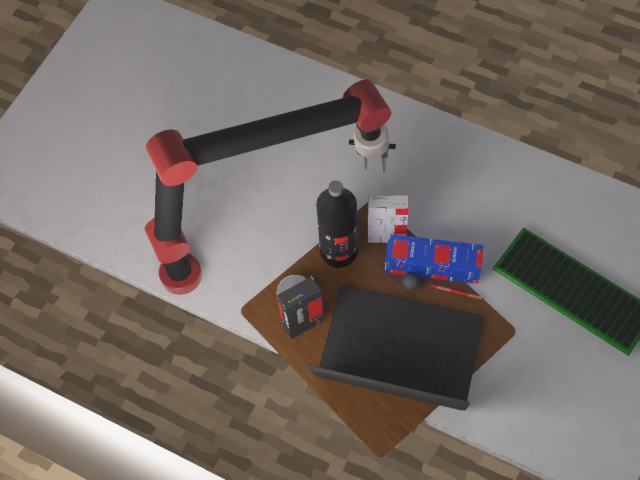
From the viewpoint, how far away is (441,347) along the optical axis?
2.32 m

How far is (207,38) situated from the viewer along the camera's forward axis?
2.74 m

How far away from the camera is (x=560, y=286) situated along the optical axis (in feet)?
7.79

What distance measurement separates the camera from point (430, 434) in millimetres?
2953

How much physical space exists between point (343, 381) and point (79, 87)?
3.491ft

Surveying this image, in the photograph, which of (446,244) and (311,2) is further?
(311,2)

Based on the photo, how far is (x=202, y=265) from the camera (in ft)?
8.04

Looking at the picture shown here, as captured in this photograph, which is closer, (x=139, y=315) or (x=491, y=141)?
(x=491, y=141)

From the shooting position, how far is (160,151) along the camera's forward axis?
197.6cm

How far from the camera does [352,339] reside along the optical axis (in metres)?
2.34

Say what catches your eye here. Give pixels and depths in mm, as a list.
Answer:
- ball [411,281]: 2364 mm

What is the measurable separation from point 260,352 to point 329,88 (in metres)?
0.86

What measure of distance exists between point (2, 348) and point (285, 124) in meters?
1.48

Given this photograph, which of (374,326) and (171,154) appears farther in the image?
(374,326)

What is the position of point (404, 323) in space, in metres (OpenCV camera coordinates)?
(0.191, 0.189, 2.350)

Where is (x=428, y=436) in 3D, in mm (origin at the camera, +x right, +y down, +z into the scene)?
(308, 558, 2951)

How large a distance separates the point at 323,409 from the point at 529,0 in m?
1.63

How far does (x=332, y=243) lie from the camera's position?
7.604 ft
